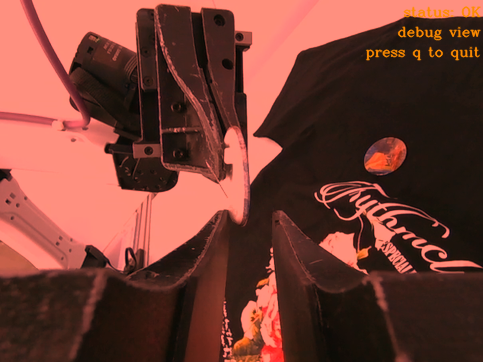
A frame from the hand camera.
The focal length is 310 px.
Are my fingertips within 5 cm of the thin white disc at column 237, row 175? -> yes
